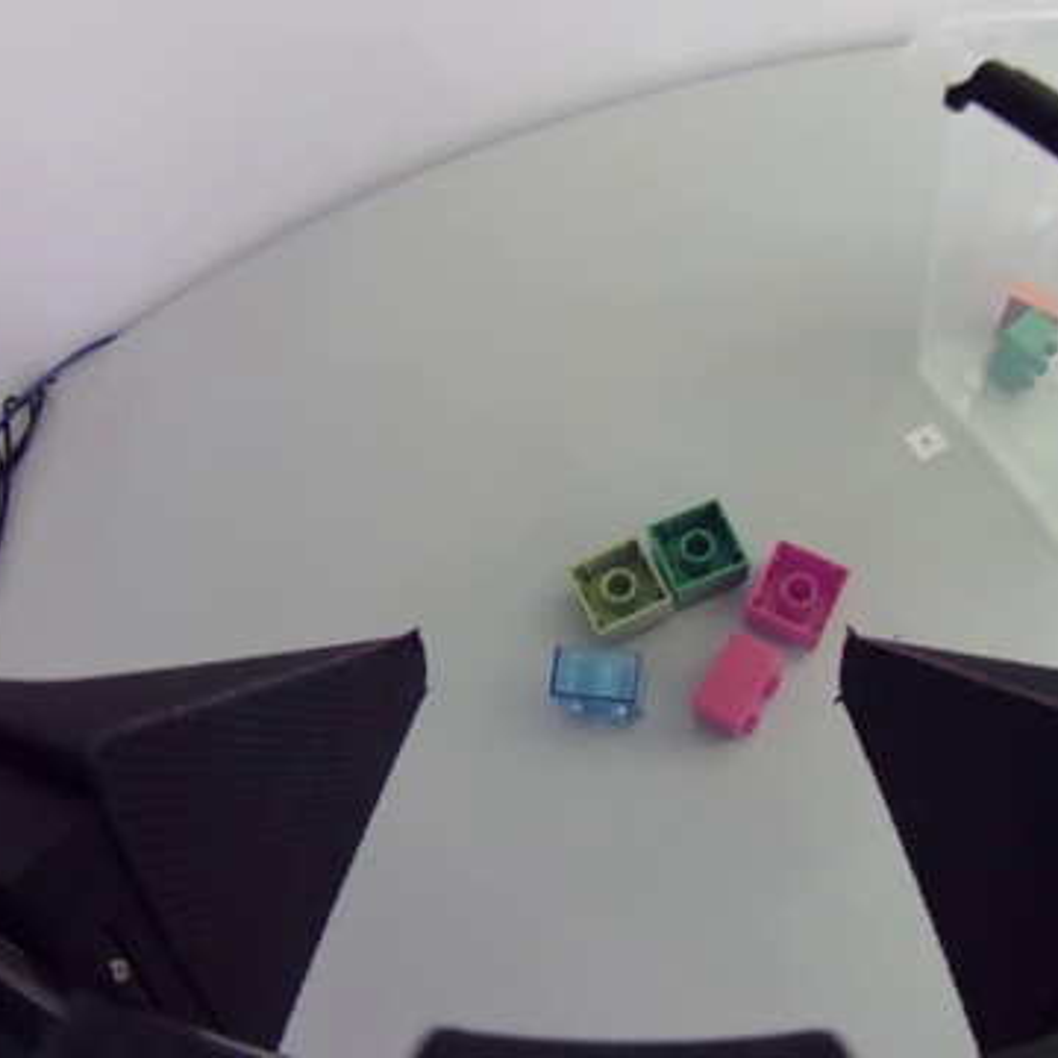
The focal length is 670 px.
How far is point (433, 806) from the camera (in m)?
0.240
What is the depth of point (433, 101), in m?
0.432
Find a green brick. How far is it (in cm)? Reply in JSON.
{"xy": [621, 592], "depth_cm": 26.8}
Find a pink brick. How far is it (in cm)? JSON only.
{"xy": [739, 686], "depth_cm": 22.4}
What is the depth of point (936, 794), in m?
0.072
